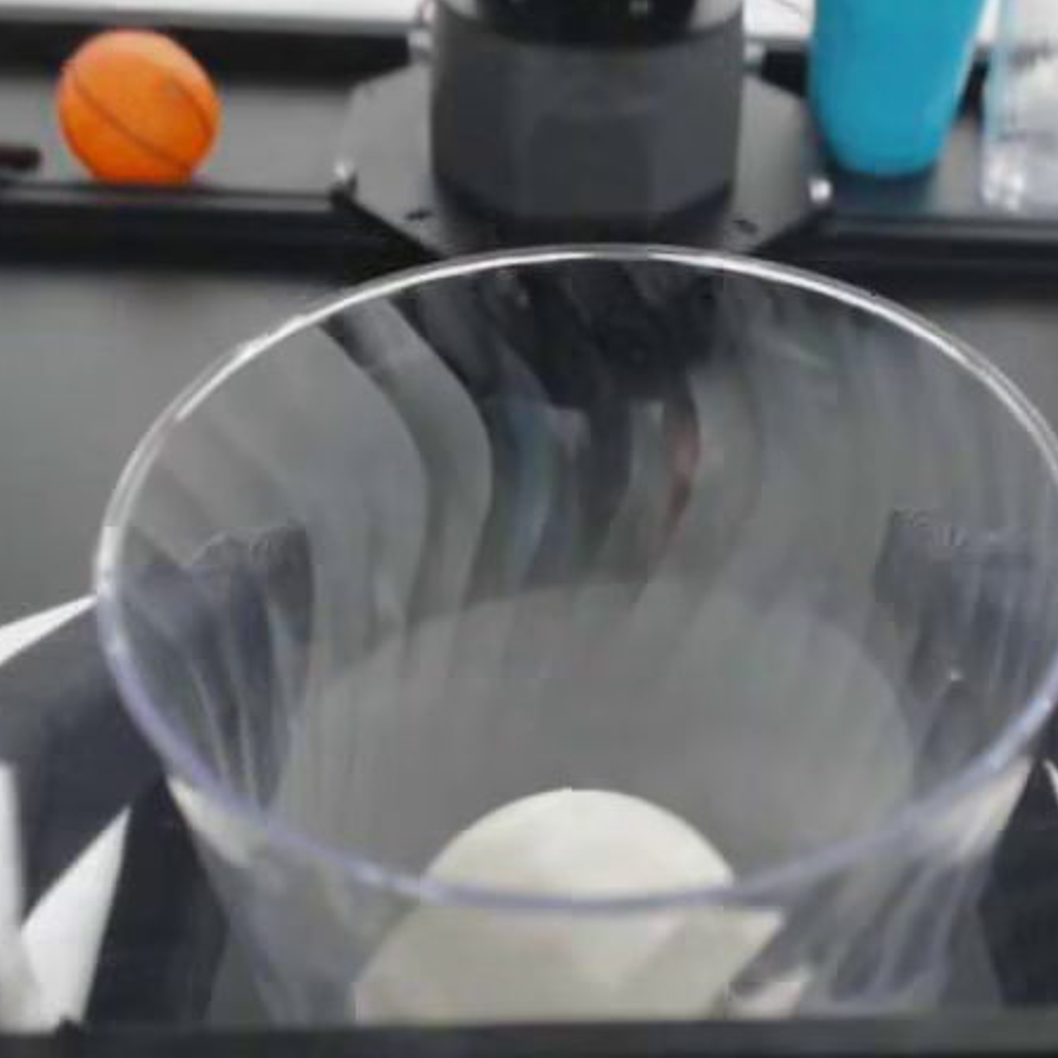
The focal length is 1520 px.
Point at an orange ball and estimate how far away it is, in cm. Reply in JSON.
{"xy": [136, 103], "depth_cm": 60.1}
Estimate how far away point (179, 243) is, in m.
0.604
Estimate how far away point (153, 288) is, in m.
0.576
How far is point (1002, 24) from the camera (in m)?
0.625
